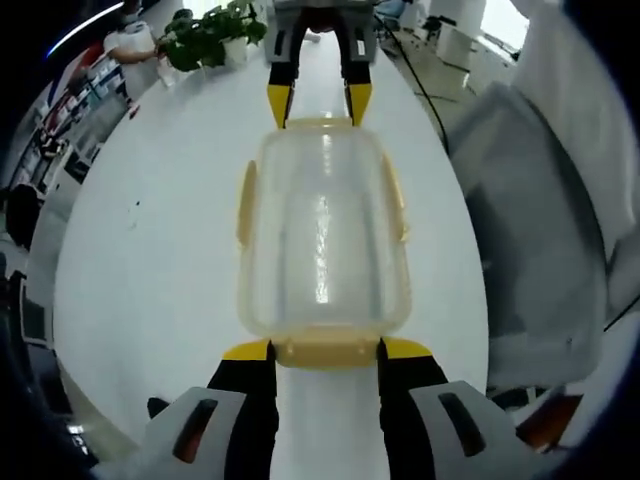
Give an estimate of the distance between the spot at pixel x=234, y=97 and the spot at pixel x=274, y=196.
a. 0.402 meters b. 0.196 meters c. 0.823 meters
a

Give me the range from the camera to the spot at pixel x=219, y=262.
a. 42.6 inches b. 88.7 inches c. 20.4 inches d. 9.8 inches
d

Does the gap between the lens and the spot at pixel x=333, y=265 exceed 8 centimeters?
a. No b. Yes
b

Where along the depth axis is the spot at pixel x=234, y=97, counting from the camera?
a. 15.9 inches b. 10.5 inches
a

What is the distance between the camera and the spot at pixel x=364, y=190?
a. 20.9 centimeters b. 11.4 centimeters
a

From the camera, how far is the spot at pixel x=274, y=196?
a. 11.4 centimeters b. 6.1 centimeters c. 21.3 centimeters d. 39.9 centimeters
c

